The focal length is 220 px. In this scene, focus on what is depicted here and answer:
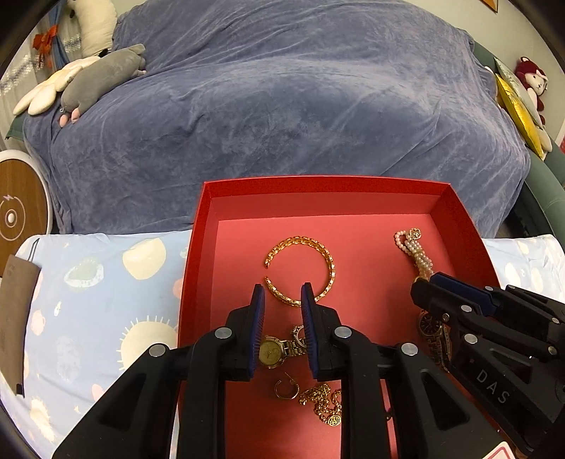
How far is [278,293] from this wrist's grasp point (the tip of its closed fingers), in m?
0.03

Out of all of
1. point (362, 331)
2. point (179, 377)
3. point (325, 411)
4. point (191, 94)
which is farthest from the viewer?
point (191, 94)

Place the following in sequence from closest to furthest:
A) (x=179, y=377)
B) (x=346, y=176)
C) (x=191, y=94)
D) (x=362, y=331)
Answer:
(x=179, y=377) < (x=362, y=331) < (x=346, y=176) < (x=191, y=94)

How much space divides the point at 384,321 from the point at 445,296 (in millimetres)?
63

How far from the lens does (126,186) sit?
58.0 cm

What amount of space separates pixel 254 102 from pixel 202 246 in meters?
0.45

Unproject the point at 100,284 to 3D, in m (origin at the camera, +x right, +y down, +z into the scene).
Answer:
(-0.180, 0.046, 0.155)

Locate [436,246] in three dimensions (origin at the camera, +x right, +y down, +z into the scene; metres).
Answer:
(0.160, 0.010, 0.188)

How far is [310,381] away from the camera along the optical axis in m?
0.13

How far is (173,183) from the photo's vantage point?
1.978 feet

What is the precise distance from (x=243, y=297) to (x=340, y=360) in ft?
0.35

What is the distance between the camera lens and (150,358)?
0.06 m

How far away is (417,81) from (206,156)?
0.80 metres

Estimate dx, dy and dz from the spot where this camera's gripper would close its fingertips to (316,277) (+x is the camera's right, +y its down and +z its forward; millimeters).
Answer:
(27, -3, 42)

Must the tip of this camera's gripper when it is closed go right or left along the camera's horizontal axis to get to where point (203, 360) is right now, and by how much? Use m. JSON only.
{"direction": "left", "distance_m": 0.026}

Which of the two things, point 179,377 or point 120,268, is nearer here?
point 179,377

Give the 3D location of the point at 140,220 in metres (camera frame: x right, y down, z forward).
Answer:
(-0.522, -0.061, 0.673)

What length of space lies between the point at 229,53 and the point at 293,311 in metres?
0.89

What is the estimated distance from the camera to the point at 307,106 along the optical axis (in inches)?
18.13

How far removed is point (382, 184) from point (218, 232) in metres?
0.15

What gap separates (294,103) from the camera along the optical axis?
1.501ft

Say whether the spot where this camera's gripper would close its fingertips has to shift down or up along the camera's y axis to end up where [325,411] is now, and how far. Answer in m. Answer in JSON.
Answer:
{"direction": "down", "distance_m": 0.085}

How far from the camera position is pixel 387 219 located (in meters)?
0.21

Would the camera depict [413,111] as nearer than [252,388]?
No

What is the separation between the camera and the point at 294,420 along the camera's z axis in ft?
0.36

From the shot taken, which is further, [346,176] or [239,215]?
[239,215]

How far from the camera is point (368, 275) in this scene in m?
0.17
